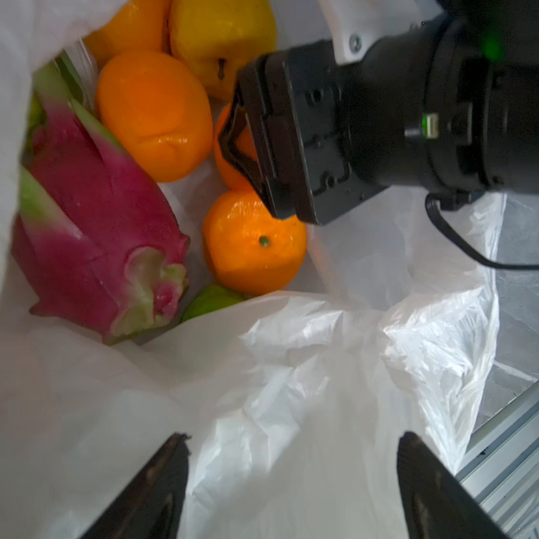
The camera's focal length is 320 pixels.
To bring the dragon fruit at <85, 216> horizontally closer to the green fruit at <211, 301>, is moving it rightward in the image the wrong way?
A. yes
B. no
B
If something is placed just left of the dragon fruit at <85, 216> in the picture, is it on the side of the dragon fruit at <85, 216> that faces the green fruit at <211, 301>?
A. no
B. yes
A
